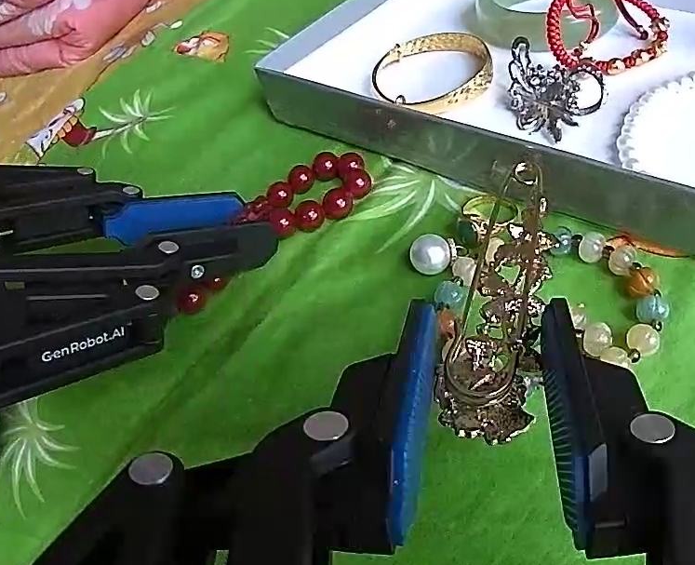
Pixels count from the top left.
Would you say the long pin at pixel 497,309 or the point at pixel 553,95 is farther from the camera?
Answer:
the point at pixel 553,95
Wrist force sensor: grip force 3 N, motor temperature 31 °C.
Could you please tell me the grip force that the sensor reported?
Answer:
The reported grip force is 3 N.
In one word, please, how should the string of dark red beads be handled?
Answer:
Gently
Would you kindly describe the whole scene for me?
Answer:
A green cloth with a white plant-like pattern is spread out beneath two black grippers, one of which is holding a string of dark red beads. The other gripper has its jaws on either side of an ornate metal piece with a safety pin, near some multicolored beads. Behind them is a silver-edged tray with a white interior that holds bangles and other jewelry.
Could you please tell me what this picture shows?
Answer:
Two black grippers with blue pads are working among pieces of jewelry on a green patterned cloth, next to a shallow tray holding more jewelry.
